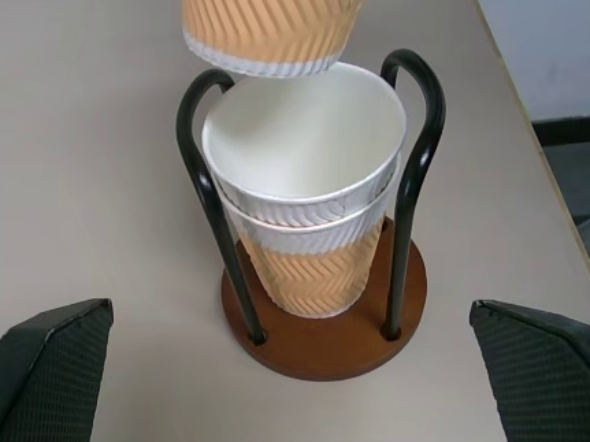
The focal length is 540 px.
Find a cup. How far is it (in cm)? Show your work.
Location: (268, 10)
Edge pixels: (182, 10), (356, 10)
Span in pixels = 356 − 182 = 174 px
Physical span ≈ 4.8 cm
Distance from the camera = focal length × physical span / span in pixels = 540 × 4.8 / 174 = 14.9 cm
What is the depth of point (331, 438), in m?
0.251
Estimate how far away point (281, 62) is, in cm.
15.0
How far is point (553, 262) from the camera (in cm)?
27.6
